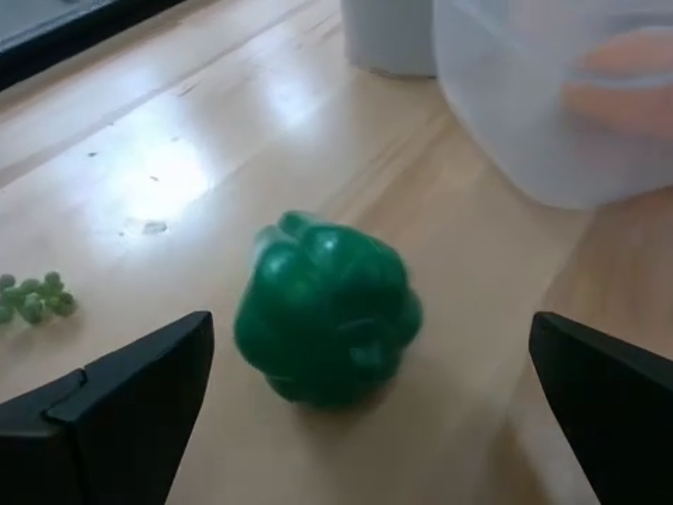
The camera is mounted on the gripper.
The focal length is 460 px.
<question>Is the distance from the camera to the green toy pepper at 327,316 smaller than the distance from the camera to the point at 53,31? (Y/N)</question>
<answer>Y</answer>
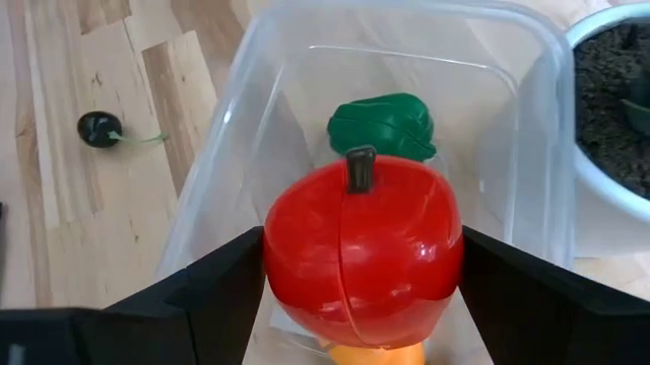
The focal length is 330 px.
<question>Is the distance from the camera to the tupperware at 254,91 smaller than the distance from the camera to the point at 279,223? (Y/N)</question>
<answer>N</answer>
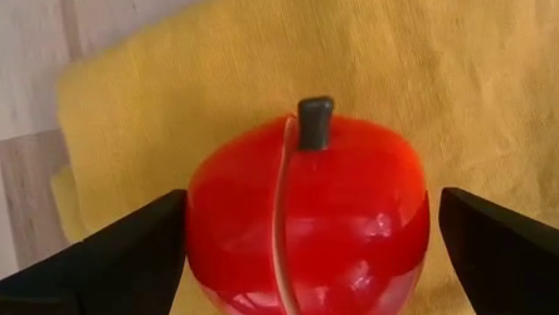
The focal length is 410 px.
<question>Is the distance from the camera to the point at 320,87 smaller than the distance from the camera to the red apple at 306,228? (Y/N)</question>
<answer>N</answer>
